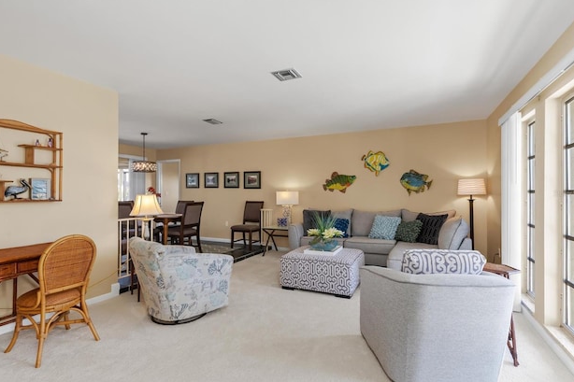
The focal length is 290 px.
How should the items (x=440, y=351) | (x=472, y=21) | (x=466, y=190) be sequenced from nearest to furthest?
(x=440, y=351)
(x=472, y=21)
(x=466, y=190)

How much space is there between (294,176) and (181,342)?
14.8 feet

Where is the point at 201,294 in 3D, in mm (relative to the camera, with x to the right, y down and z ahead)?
(-859, 1044, 2897)

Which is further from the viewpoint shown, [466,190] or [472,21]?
[466,190]

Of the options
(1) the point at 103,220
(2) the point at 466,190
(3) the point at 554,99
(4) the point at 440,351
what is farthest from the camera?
(2) the point at 466,190

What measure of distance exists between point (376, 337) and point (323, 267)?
1.52m

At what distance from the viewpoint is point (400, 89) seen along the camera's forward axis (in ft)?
11.6

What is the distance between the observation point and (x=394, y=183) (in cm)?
561

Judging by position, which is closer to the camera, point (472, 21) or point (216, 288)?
point (472, 21)

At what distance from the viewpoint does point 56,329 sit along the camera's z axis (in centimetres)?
271

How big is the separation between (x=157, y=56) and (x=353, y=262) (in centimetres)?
313

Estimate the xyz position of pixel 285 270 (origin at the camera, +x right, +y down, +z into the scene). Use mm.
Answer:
(-18, 1065, 3857)

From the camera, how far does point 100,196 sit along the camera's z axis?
3.49m

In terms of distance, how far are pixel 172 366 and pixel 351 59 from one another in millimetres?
3002

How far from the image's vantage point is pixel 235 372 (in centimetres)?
205

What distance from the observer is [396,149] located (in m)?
5.60

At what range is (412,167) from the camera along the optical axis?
5.48 meters

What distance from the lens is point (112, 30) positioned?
2.27 meters

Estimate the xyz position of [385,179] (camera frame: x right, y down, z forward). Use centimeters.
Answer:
(194, -22, 568)

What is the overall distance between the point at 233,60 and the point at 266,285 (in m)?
2.86

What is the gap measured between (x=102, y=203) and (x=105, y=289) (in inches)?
41.1

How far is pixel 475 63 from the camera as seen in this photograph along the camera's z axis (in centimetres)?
280

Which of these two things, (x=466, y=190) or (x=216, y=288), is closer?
(x=216, y=288)
